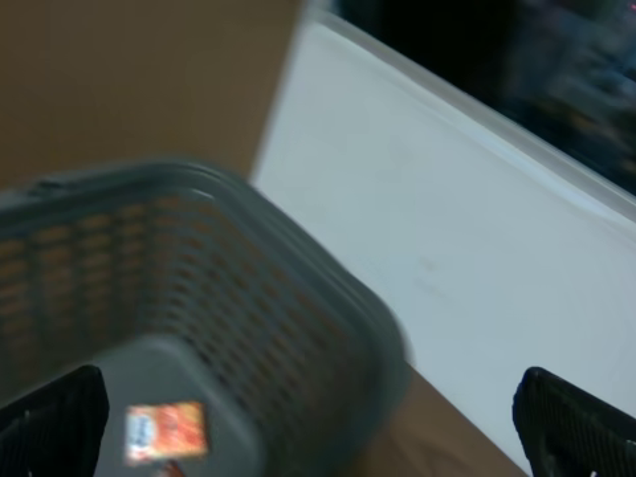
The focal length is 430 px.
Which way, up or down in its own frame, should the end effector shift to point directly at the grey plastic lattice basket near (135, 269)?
Shift down.

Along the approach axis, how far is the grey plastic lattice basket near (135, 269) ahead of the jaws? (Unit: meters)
About 0.318 m.

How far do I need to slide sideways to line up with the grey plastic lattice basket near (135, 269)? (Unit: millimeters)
Estimate: 180 mm to the left.

